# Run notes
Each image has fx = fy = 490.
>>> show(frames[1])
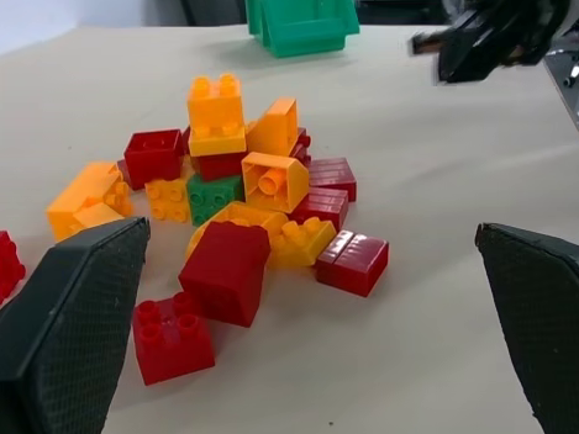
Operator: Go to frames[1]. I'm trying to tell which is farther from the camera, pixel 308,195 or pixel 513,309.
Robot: Pixel 308,195.
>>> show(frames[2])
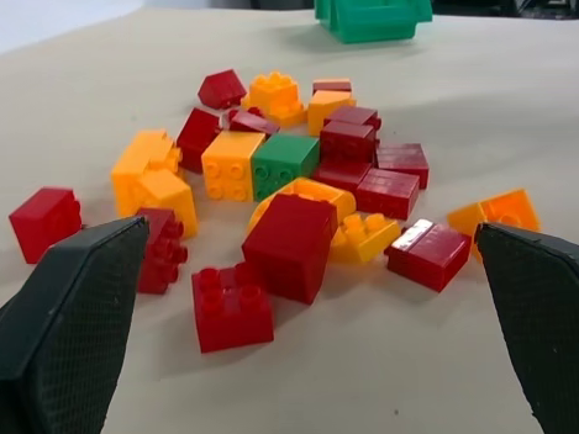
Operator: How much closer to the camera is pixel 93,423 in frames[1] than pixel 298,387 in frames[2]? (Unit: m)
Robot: 0.115 m.
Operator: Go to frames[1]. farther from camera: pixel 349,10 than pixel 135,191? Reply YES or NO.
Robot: YES.
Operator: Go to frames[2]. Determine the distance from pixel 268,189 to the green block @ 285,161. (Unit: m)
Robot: About 0.023 m.
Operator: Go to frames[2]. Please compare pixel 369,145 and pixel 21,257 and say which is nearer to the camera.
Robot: Pixel 21,257.
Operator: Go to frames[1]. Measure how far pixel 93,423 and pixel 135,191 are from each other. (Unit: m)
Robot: About 0.278 m.
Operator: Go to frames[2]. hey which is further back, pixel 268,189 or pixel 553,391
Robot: Pixel 268,189.
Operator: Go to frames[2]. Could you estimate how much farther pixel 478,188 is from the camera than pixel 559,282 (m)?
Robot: About 0.228 m.
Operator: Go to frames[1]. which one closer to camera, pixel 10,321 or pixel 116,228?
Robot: Pixel 10,321.
